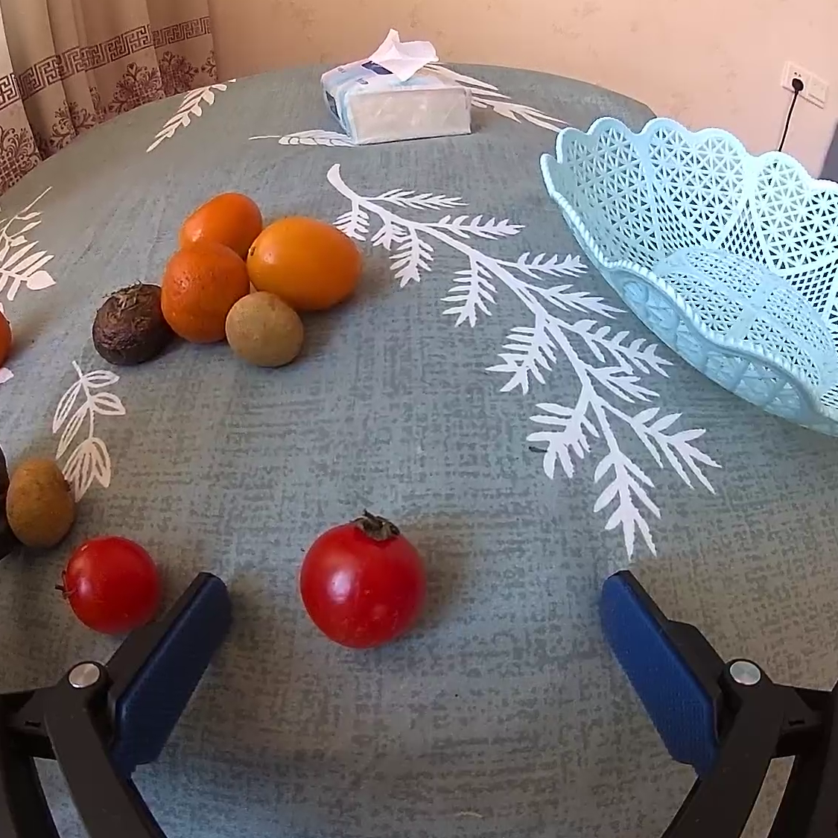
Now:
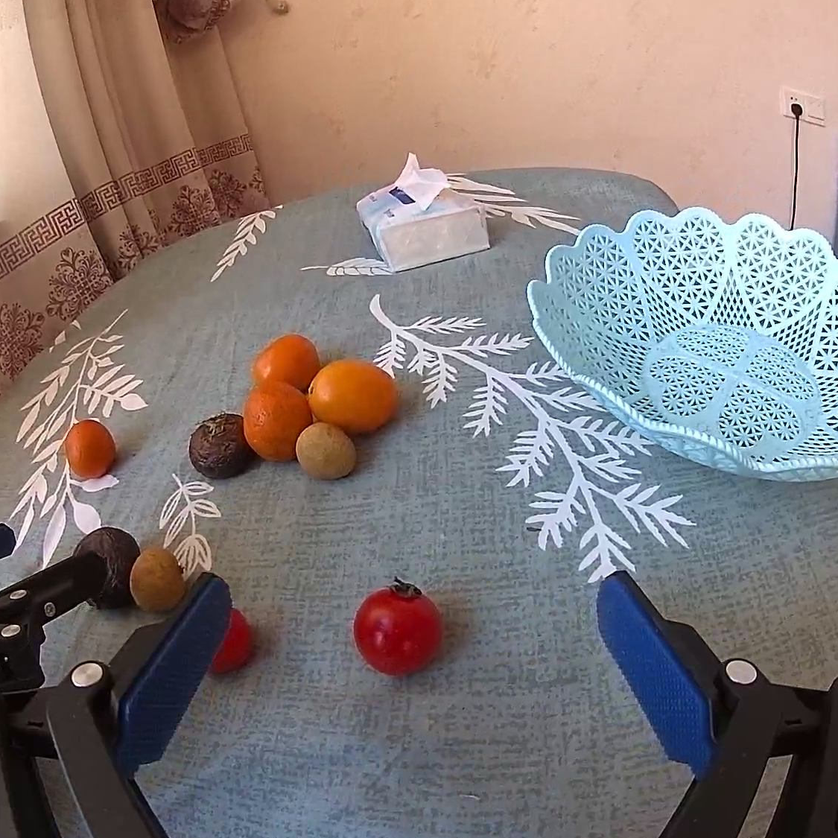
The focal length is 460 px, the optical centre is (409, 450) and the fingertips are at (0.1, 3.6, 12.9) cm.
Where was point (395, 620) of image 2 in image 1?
[363, 572]
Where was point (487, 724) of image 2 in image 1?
[489, 716]
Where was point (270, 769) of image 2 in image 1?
[196, 778]
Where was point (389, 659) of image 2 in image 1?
[356, 628]
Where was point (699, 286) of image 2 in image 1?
[712, 209]
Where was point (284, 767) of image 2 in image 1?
[215, 776]
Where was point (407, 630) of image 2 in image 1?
[379, 588]
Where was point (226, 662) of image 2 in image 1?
[127, 618]
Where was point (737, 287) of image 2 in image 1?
[752, 220]
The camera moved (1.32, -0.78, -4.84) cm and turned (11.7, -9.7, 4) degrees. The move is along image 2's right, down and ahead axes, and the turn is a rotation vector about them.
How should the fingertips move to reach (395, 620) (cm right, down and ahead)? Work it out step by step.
Match in image 1: (363, 572)
Lens distortion: too large to triangulate
Depth by eye ≈ 13.4 cm
Right of the camera ≈ -0.4 cm
Down from the camera ≈ 5.2 cm
Offset = (right, down, depth) - fingertips = (-0.4, 5.2, 13.4) - (0.1, 3.6, 12.9) = (-0.5, 1.6, 0.5) cm
Between the fingers? maybe
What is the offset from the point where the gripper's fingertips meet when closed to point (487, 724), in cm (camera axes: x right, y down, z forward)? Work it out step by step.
Match in image 1: (489, 716)
Lens distortion: noticeable, but triangulation still works here
With the camera's turn undone = (489, 716) rotated by (-11.7, 9.7, -4) degrees = (620, 870)
Disparity in y = 870 - 724 = 146 px
Pixels from centre = 870 - 450 = 420 px
Depth = (focal length · move down - pixels from centre · move ahead) / disparity = (460 · (-0.78) - 420 · (-4.84)) / 146 = (-358.8 - (-2032.8)) / 146 = 1674 / 146 = 11.5 cm
Right of the camera ≈ 2.3 cm
Down from the camera ≈ 8.0 cm
Offset = (right, down, depth) - fingertips = (2.3, 8.0, 11.5) - (0.1, 3.6, 12.9) = (2.2, 4.4, -1.4) cm
Between the fingers? no
